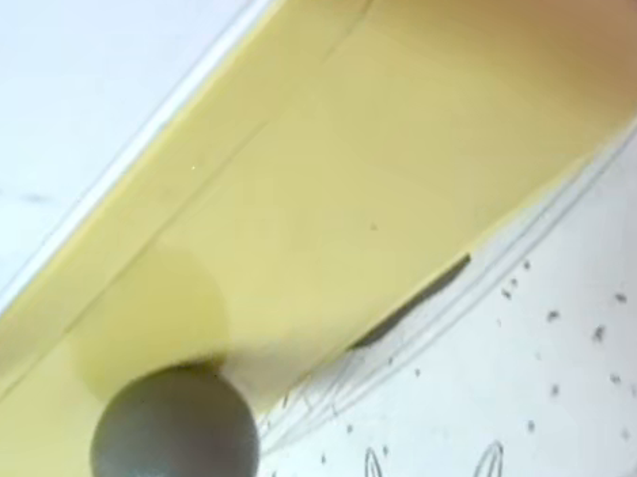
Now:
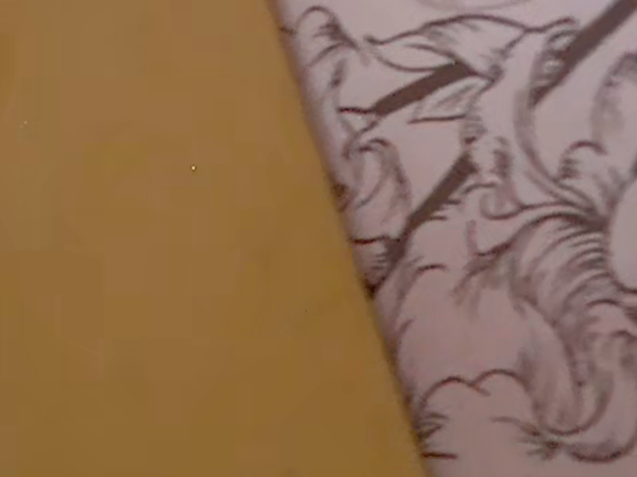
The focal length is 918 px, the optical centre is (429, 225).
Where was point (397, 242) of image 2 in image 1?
out of view
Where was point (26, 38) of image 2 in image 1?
out of view
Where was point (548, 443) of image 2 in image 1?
out of view
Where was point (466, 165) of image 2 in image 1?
out of view
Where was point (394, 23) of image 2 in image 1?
out of view
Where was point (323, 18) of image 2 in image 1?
out of view
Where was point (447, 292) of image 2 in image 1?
out of view
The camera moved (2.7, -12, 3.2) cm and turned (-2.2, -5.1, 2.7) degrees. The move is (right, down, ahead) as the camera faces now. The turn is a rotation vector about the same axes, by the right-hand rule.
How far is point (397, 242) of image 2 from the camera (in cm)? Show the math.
In image 1: out of view, so can't triangulate
Depth ≈ 14.7 cm
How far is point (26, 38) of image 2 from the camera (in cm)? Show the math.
In image 1: out of view, so can't triangulate
Depth ≈ 11.7 cm
